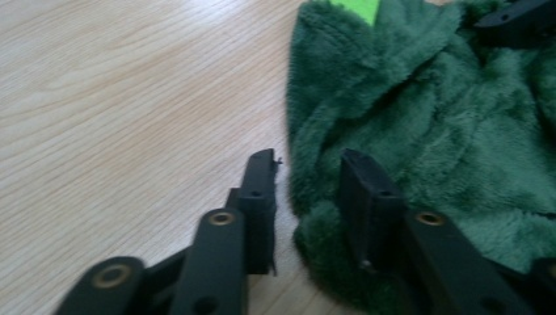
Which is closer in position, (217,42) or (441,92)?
(441,92)

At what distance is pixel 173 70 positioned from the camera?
0.133 metres

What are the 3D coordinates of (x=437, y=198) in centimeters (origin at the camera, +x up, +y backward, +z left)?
(-1.3, -9.1, -5.1)

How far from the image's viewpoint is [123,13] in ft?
0.473

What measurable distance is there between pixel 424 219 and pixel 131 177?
4.06 inches

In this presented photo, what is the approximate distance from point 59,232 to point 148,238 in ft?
0.106

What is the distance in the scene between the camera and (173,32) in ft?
0.464

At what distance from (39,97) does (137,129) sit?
0.047 m

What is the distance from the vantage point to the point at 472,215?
88 millimetres

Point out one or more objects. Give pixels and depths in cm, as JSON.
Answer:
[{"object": "garment", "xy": [418, 131], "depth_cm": 10.0}]

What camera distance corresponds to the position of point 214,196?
0.364ft

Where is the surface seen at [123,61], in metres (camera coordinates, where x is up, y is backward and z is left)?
(0.045, -0.133, 0.073)

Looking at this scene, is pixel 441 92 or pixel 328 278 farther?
pixel 441 92

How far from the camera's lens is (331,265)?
8.4 centimetres

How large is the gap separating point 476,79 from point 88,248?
16.7 cm

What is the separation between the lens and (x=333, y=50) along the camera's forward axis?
0.335 ft

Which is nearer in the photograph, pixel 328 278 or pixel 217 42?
pixel 328 278

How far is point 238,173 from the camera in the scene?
0.115 m
